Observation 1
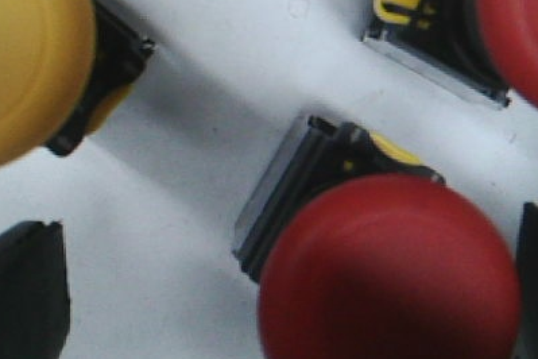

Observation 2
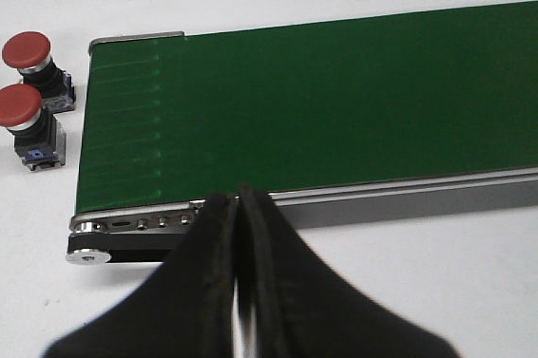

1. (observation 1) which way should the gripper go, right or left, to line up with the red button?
right
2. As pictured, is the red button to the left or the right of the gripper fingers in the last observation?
left
